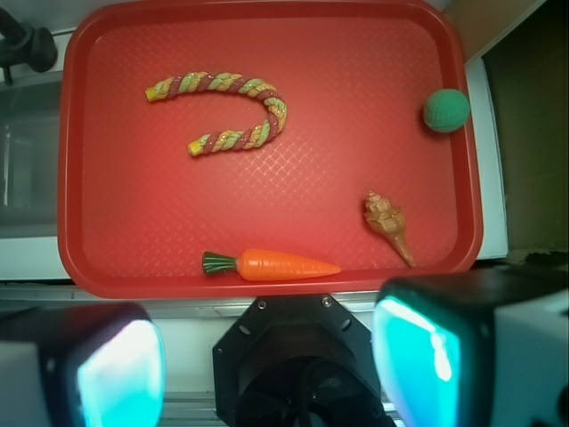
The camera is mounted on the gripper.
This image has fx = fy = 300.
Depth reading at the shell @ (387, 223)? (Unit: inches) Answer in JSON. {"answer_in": 10.5}
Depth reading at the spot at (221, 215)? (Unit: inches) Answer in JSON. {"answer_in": 11.3}
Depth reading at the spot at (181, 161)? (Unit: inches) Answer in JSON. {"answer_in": 11.4}
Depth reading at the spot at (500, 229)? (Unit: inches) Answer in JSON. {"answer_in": 11.6}
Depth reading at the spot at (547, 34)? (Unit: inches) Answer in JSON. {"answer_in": 8.7}
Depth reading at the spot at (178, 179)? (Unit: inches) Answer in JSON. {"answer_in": 11.3}
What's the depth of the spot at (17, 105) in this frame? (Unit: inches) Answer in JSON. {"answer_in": 11.6}
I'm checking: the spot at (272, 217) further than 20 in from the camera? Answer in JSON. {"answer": false}
